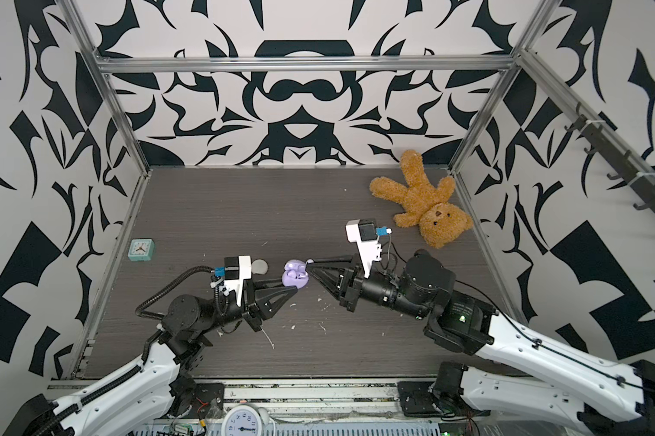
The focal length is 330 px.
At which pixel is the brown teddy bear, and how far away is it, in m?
(442, 223), 0.981 m
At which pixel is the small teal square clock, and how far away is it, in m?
(142, 249), 0.990 m
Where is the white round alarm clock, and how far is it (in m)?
(245, 428), 0.697 m
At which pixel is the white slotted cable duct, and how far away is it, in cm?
(285, 433), 72.0 cm
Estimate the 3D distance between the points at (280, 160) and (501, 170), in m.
0.744
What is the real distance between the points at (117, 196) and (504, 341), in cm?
112.5
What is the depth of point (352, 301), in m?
0.539
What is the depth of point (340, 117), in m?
1.123
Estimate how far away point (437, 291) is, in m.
0.465
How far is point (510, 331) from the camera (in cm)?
47.5
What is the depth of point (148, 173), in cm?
125.7
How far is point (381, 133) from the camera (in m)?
1.188
